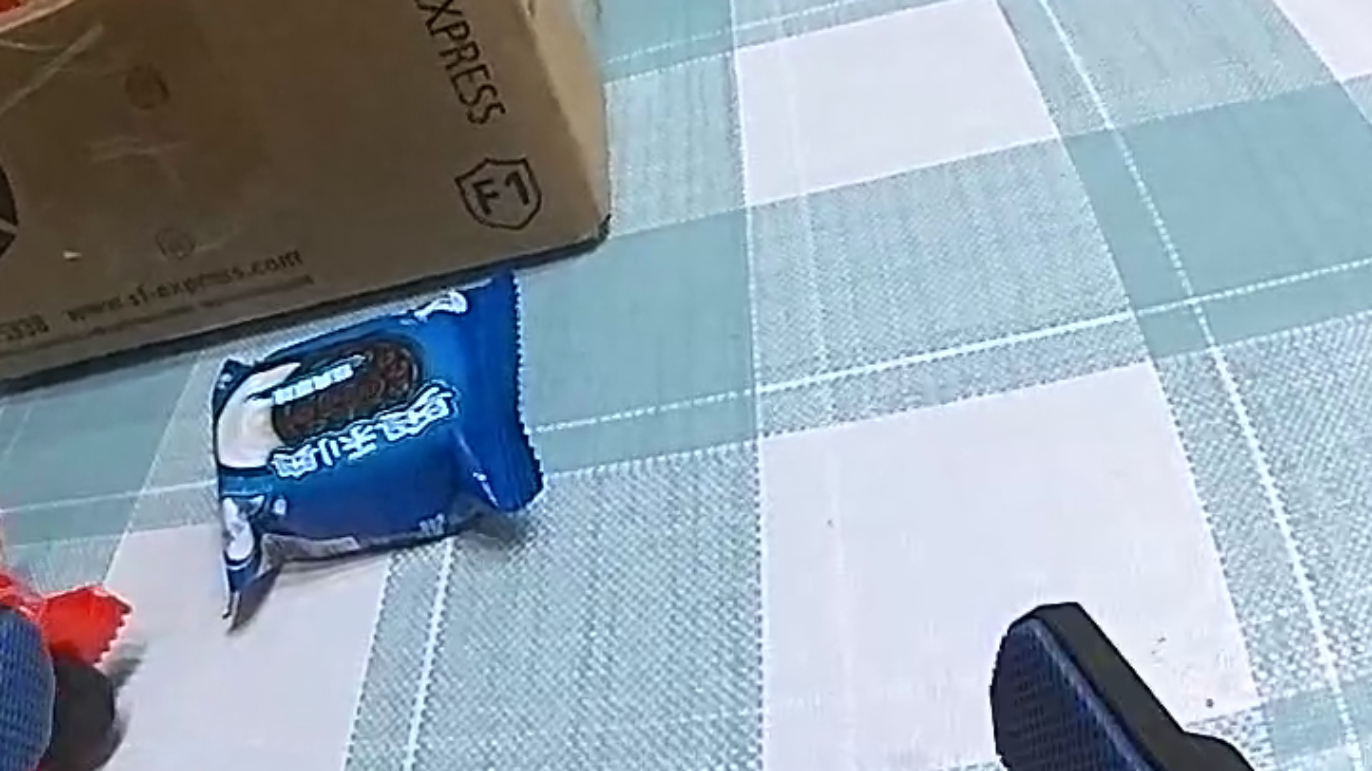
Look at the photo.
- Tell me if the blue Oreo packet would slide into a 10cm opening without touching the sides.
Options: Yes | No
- Yes
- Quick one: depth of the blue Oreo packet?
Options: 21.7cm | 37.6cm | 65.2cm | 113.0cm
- 21.7cm
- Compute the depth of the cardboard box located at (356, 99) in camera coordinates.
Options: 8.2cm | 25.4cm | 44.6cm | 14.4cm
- 25.4cm
